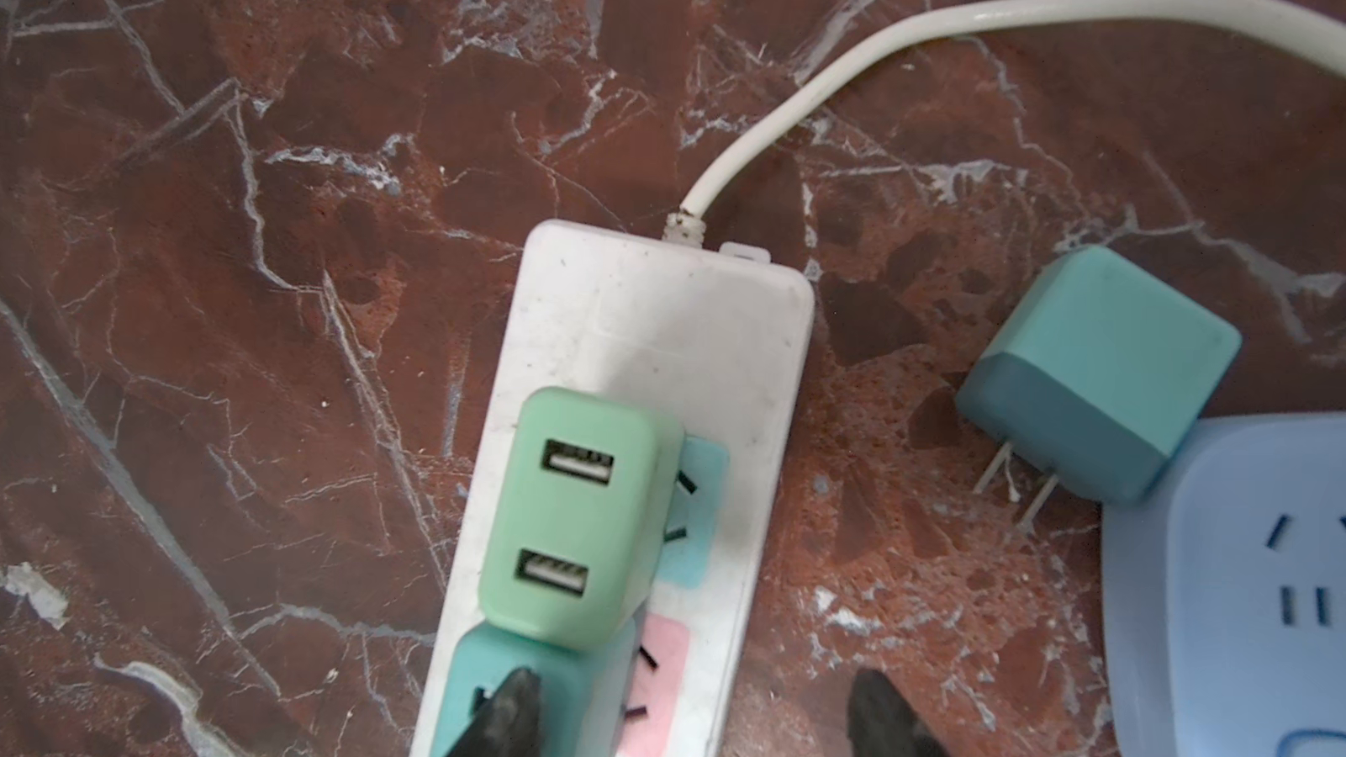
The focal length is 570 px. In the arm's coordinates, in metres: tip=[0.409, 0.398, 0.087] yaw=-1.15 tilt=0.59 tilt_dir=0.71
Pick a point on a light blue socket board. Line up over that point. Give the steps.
Light blue socket board: pixel (690, 516)
Going straight down, the gripper lands at: (717, 608)
Error right in the picture: about -0.006 m
Error up in the picture: about 0.020 m
Picture right, in the arm's axes = (cos(yaw), sin(yaw)) = (cos(-1.15), sin(-1.15)) = (0.408, -0.913)
Picture up, in the arm's axes = (-sin(yaw), cos(yaw)) = (0.913, 0.408)
Move = error right * picture right + error up * picture up = -0.006 * (0.408, -0.913) + 0.020 * (0.913, 0.408) = (0.016, 0.014) m
New position = tip + move = (0.409, 0.398) + (0.016, 0.014) = (0.425, 0.412) m
Distance to move = sqrt(0.016^2 + 0.014^2) = 0.021 m
Already lined up (within 0.02 m)? 0.021 >= 0.02, so no
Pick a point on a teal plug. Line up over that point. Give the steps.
Teal plug: pixel (1089, 385)
Going straight down, the gripper lands at: (717, 608)
Error right in the picture: about 0.086 m
Error up in the picture: about 0.050 m
Picture right, in the arm's axes = (cos(yaw), sin(yaw)) = (cos(-1.15), sin(-1.15)) = (0.408, -0.913)
Picture up, in the arm's axes = (-sin(yaw), cos(yaw)) = (0.913, 0.408)
Move = error right * picture right + error up * picture up = 0.086 * (0.408, -0.913) + 0.050 * (0.913, 0.408) = (0.081, -0.058) m
New position = tip + move = (0.409, 0.398) + (0.081, -0.058) = (0.490, 0.340) m
Distance to move = sqrt(0.081^2 + (-0.058)^2) = 0.100 m
Already lined up (within 0.02 m)? 0.100 >= 0.02, so no
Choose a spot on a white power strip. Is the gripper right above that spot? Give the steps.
White power strip: pixel (673, 330)
Going straight down, the gripper lands at: (717, 608)
Error right in the picture: about -0.011 m
Error up in the picture: about 0.064 m
Picture right, in the arm's axes = (cos(yaw), sin(yaw)) = (cos(-1.15), sin(-1.15)) = (0.408, -0.913)
Picture up, in the arm's axes = (-sin(yaw), cos(yaw)) = (0.913, 0.408)
Move = error right * picture right + error up * picture up = -0.011 * (0.408, -0.913) + 0.064 * (0.913, 0.408) = (0.054, 0.036) m
New position = tip + move = (0.409, 0.398) + (0.054, 0.036) = (0.463, 0.434) m
Distance to move = sqrt(0.054^2 + 0.036^2) = 0.065 m
Lined up (within 0.02 m)? 0.065 >= 0.02, so no
